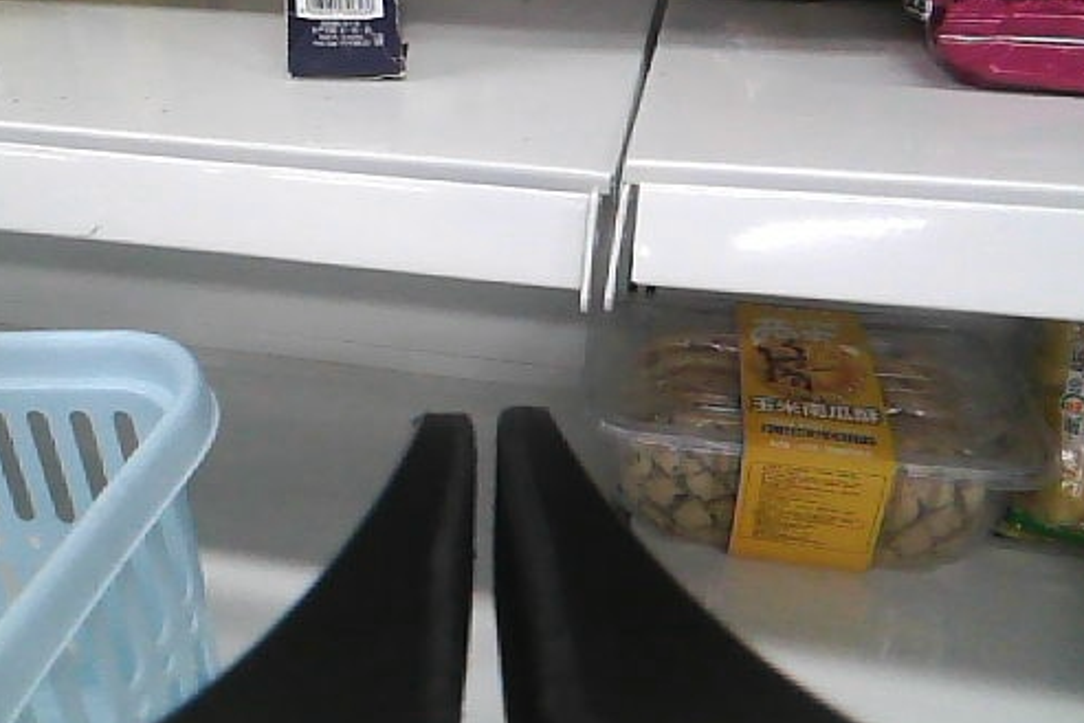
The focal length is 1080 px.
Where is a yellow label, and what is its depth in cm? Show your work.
Pixel: (819, 442)
Edge pixels: (746, 434), (891, 439)
Apparent size = √((891 - 746)² + (439 - 434)²) = 145 px
True size ≈ 7.1 cm
Distance from the camera = focal length × true size / apparent size = 1080 × 7.1 / 145 = 52.9 cm
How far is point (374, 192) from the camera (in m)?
0.33
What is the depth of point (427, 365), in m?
0.77
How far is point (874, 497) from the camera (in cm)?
54.7
